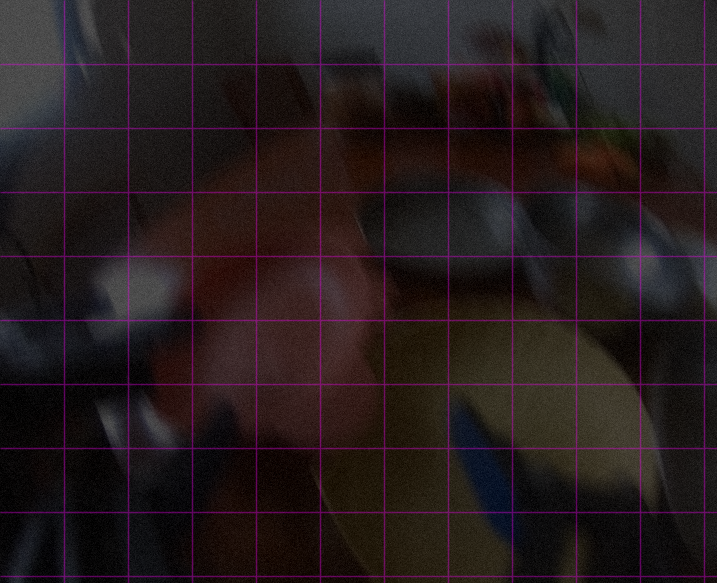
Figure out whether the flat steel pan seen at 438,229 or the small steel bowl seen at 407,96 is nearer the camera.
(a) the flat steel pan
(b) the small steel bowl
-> (a) the flat steel pan
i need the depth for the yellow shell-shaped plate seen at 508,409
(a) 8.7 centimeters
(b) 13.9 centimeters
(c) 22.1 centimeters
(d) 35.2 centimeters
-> (b) 13.9 centimeters
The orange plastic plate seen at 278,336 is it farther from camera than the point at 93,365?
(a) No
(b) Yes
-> (b) Yes
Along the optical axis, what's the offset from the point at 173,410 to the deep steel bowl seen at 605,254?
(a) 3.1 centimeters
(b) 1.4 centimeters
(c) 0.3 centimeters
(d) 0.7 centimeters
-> (a) 3.1 centimeters
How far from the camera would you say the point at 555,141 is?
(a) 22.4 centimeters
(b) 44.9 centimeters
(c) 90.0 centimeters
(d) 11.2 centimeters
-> (b) 44.9 centimeters
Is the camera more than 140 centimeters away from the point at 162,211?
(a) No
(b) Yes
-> (a) No
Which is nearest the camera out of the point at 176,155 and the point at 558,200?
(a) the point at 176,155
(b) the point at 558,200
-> (b) the point at 558,200
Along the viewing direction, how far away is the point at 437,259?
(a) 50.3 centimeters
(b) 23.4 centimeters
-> (b) 23.4 centimeters
